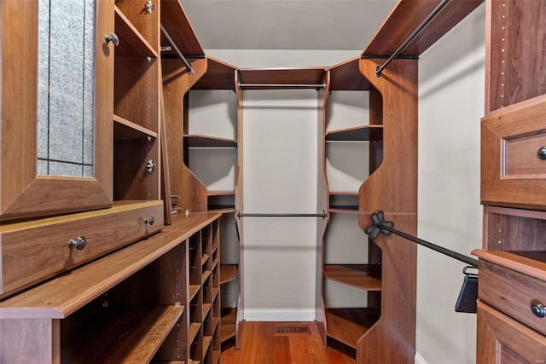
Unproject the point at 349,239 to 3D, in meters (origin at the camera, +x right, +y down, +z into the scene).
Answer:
(0.68, 0.51, 2.41)

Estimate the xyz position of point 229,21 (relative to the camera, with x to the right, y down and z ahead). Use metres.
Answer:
(-0.33, -1.20, 2.04)

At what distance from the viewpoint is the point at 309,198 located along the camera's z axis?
2443 mm

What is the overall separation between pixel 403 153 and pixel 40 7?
189 centimetres

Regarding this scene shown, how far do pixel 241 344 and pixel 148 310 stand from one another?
4.22ft

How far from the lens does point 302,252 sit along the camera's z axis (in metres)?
2.45

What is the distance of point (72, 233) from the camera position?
629 millimetres

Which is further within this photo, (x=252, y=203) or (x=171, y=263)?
(x=252, y=203)

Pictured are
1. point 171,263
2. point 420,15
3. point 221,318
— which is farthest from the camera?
point 221,318

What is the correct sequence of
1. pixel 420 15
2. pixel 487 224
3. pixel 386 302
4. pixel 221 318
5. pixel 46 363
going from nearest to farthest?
pixel 46 363 → pixel 487 224 → pixel 420 15 → pixel 386 302 → pixel 221 318

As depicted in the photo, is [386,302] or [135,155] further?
[386,302]

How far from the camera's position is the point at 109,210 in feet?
2.66

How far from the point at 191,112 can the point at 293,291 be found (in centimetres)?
185

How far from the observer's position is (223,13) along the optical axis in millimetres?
1960

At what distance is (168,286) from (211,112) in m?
1.69

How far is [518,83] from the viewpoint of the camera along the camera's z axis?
2.74 feet

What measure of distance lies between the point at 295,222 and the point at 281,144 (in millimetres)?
718

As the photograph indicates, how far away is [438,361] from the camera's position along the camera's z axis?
1.60m

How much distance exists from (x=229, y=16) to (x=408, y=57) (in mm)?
1298

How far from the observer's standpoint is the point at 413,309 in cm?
183

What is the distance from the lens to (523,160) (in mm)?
740

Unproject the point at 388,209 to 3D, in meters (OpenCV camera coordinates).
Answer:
(0.79, 0.19, 1.85)
